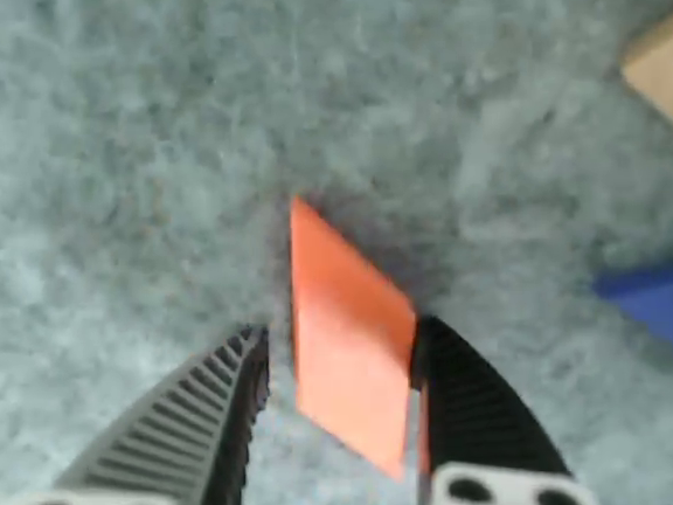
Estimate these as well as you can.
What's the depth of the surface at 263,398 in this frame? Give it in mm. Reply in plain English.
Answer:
Approximately 114 millimetres.
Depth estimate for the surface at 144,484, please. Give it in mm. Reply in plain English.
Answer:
75 millimetres from the camera.
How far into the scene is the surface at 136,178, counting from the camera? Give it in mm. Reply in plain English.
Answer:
Its depth is about 98 millimetres.
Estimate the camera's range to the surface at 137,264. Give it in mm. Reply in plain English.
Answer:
The surface at 137,264 sits about 106 millimetres away.
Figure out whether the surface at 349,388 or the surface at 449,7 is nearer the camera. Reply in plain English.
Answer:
The surface at 449,7 is closest.
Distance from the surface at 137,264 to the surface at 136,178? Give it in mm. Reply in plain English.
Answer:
Estimated: 18 millimetres.
